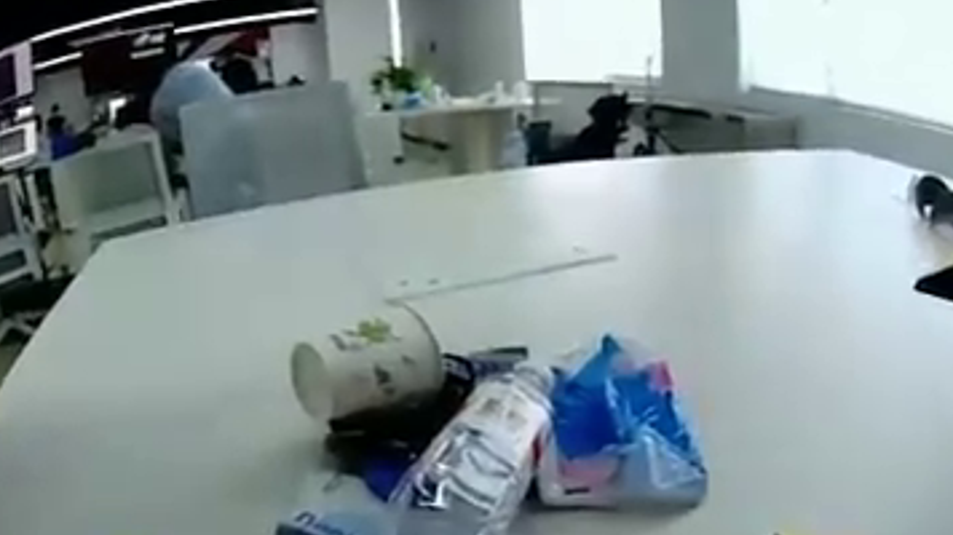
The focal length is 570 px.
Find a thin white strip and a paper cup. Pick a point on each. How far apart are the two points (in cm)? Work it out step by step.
Thin white strip: at (277, 14), depth ≈ 545.0 cm
Paper cup: at (378, 362), depth ≈ 34.5 cm
Gap across the image ≈ 375.4 cm
Depth gap = 545.0 - 34.5 = 510.5 cm
Distance = √(gap across the image² + depth gap²) = √(375.4² + 510.5²) = 633.7 cm
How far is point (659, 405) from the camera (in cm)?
37.4
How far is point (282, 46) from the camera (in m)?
5.524
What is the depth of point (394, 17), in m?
5.984
